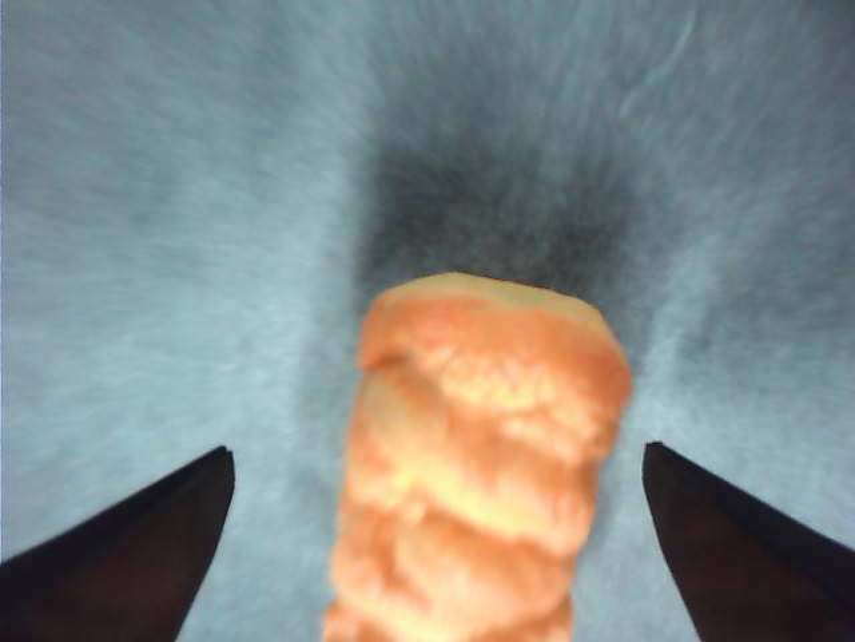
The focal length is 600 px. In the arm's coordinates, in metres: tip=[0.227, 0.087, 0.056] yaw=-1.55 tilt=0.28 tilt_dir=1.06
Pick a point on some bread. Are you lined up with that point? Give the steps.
Bread: at (474, 455)
Where the gripper would land: (443, 464)
Error right in the picture ≈ 0.009 m
Error up in the picture ≈ 0.010 m
Picture right, in the arm's axes = (cos(yaw), sin(yaw)) = (cos(-1.55), sin(-1.55)) = (0.021, -1.000)
Picture up, in the arm's axes = (-sin(yaw), cos(yaw)) = (1.000, 0.021)
Move = error right * picture right + error up * picture up = 0.009 * (0.021, -1.000) + 0.010 * (1.000, 0.021) = (0.010, -0.009) m
New position = tip + move = (0.227, 0.087) + (0.010, -0.009) = (0.237, 0.078) m
Length of the move = sqrt(0.010^2 + (-0.009)^2) = 0.013 m
Lined up (within 0.02 m)? 0.013 < 0.02, so yes
